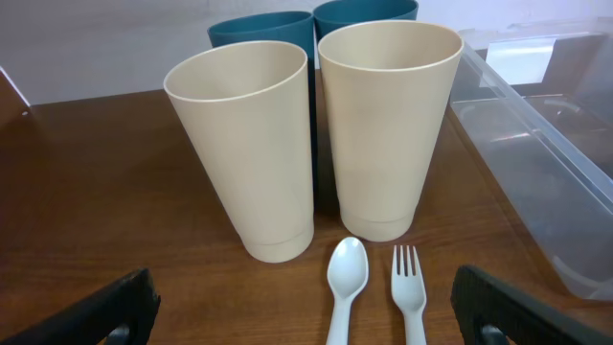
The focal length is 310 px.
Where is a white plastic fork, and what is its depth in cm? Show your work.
Location: (407, 282)
Endpoints: (393, 295), (425, 295)
Span in the image = 425 - 393 = 32 px
Actual span: about 2.4 cm
Distance = focal length * actual span / span in the image = 310 * 2.4 / 32 = 23.2 cm
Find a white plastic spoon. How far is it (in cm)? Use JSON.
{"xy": [348, 267], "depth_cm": 25.7}
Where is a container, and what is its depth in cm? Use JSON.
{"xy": [527, 54], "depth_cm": 39.5}
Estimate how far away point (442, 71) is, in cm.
17.4
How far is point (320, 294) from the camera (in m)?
0.25
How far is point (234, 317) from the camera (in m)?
0.24
